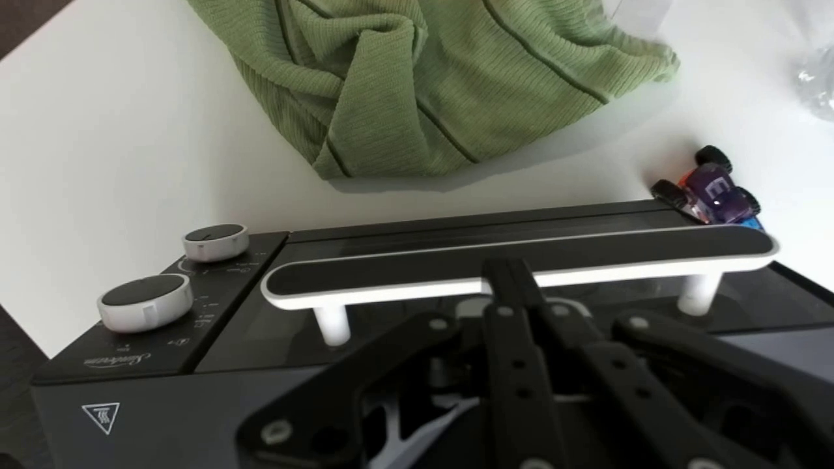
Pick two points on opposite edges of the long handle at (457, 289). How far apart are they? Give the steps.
True size ≈ 18.9 cm
Opposite edges: (275, 305), (767, 264)
Size in pixels = √((767 - 275)² + (305 - 264)²) = 494 px
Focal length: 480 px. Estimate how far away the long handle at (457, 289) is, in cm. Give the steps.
Distance = focal length × true size / size in pixels = 480 × 18.9 / 494 = 18.4 cm
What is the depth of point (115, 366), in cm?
21.1
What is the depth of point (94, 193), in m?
0.395
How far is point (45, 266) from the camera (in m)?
0.410
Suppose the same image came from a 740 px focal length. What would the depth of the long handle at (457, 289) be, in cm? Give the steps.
Distance = focal length × true size / size in pixels = 740 × 18.9 / 494 = 28.3 cm
